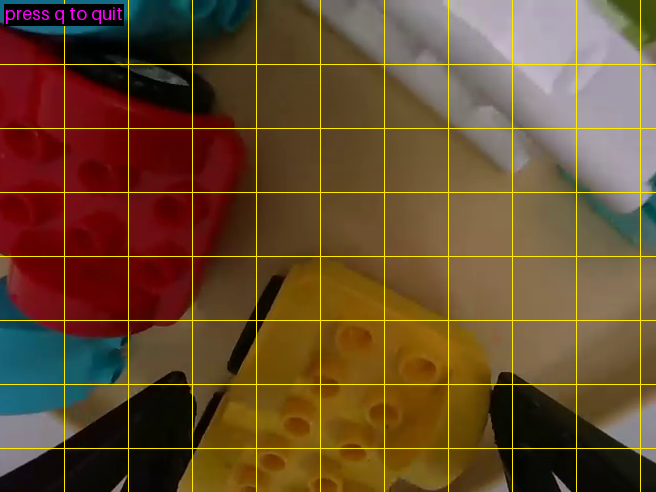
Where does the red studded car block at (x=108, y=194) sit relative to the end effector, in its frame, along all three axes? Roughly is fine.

Travel 50 mm to the left, 45 mm up and 13 mm forward.

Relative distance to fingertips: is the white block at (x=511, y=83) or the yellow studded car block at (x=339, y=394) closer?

The yellow studded car block.

